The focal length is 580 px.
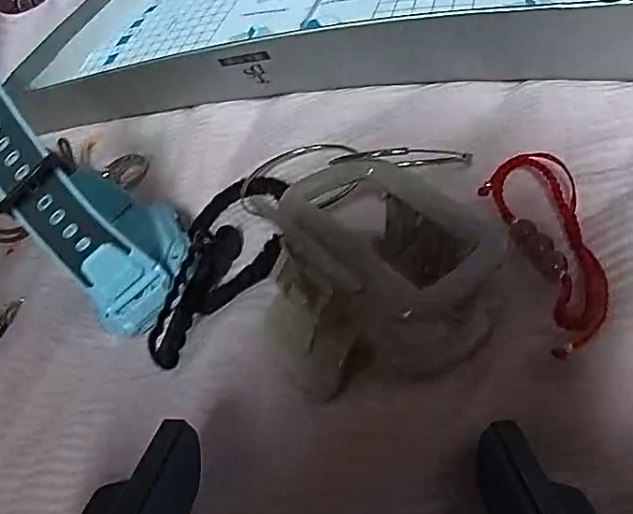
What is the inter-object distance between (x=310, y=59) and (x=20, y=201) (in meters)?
0.124

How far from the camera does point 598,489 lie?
100mm

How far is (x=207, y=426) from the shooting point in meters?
0.143

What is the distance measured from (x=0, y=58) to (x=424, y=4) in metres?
0.388

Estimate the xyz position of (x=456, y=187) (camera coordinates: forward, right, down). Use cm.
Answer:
(17.5, 4.4, -2.2)

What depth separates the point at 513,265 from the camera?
0.485 feet

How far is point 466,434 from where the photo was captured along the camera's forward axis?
0.391 feet

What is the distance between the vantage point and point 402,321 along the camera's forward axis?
124mm

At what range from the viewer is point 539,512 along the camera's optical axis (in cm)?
7.5

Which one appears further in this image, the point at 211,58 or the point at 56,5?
the point at 56,5

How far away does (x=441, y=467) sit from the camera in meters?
0.116

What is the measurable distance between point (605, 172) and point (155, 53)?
0.862 ft

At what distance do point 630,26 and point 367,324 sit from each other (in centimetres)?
14.0

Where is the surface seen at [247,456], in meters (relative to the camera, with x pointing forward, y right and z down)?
(0.133, -0.017, 0.048)

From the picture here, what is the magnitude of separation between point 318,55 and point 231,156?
0.053 meters

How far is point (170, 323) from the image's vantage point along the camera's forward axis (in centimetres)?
17.1

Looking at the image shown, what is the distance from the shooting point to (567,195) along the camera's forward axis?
0.518ft

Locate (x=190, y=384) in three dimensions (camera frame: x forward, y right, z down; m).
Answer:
(0.154, -0.035, 0.035)

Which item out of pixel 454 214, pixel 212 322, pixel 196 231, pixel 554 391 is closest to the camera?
pixel 554 391

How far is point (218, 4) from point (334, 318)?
0.276 m

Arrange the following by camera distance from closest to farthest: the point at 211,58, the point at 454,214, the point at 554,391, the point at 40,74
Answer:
1. the point at 554,391
2. the point at 454,214
3. the point at 211,58
4. the point at 40,74

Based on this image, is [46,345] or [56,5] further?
[56,5]

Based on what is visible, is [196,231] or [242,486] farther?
[196,231]
